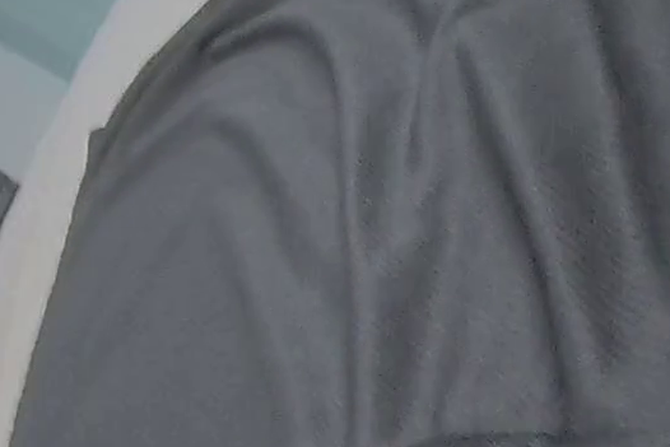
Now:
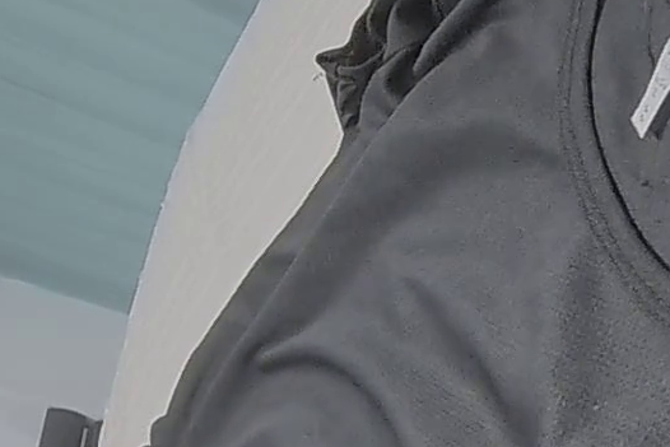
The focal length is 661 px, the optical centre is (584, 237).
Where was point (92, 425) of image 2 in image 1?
[12, 183]
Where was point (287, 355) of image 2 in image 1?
[242, 37]
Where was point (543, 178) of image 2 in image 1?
out of view
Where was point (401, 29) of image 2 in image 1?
out of view
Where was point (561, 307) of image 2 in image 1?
out of view
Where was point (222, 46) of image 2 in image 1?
out of view
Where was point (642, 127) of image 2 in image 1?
out of view
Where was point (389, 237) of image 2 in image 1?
out of view
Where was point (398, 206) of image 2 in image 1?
out of view
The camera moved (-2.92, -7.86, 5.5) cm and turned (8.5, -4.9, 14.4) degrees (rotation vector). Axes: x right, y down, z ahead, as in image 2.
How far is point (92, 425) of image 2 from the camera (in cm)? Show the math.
Match in image 1: (12, 183)
Lens distortion: too large to triangulate
Estimated depth ≈ 207.1 cm
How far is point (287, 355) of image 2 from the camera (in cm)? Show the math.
Match in image 1: (242, 37)
Lens distortion: too large to triangulate
Estimated depth ≈ 33.4 cm
